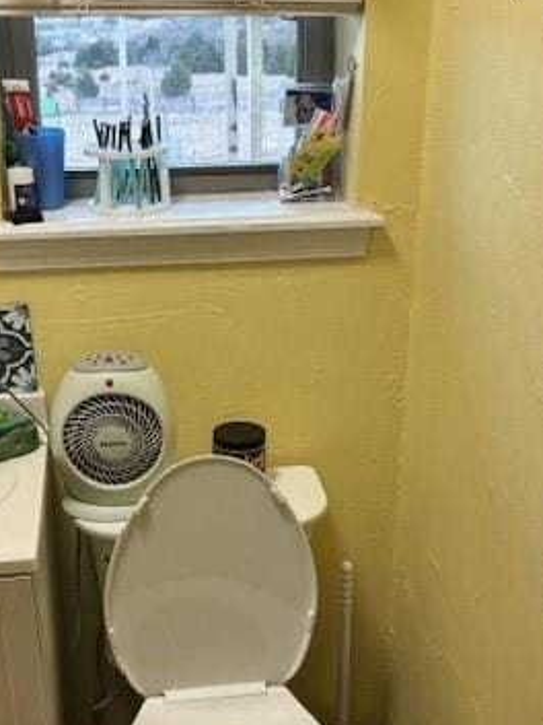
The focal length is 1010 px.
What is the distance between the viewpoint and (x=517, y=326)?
1363 mm

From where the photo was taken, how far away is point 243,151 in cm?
195

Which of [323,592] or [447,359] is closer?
[447,359]

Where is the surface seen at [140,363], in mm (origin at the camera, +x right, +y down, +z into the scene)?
(-222, 2, 1714)

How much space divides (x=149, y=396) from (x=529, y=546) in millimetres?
680

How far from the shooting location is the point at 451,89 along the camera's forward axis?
5.37ft

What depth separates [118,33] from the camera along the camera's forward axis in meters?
1.83

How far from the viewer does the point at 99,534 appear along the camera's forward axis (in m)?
1.68

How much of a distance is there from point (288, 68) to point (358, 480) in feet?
2.56

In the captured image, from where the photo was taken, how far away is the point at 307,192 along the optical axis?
1842 mm

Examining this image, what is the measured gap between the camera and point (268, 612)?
169 cm

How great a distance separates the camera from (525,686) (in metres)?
1.35

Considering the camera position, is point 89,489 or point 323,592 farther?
point 323,592

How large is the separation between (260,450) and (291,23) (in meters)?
0.77

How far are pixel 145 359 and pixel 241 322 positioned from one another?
185mm

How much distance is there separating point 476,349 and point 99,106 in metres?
0.83

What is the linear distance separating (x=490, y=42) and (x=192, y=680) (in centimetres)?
109

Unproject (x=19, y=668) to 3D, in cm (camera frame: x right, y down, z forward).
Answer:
(-37, 45, 145)

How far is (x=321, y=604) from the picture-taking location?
2.04 meters

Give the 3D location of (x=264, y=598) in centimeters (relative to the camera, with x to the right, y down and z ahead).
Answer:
(-1, 40, 168)
